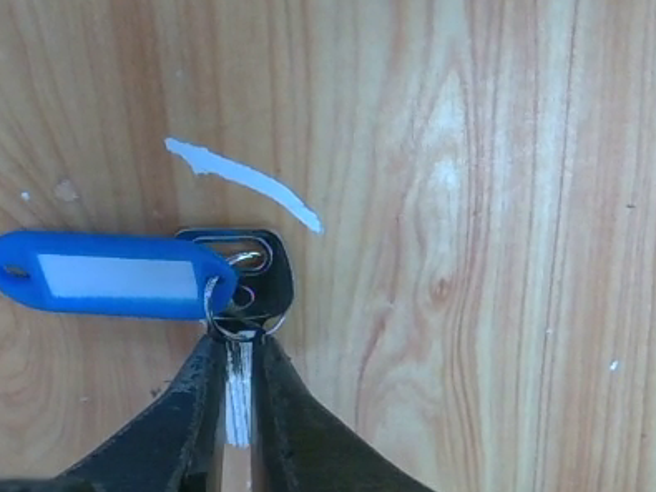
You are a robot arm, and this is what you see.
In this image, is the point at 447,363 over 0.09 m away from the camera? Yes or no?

yes

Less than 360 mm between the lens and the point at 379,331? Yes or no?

yes

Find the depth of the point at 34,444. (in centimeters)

roughly 16 cm

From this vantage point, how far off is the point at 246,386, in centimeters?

roughly 14 cm

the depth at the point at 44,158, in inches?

roughly 5 in

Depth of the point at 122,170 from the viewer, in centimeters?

roughly 13 cm

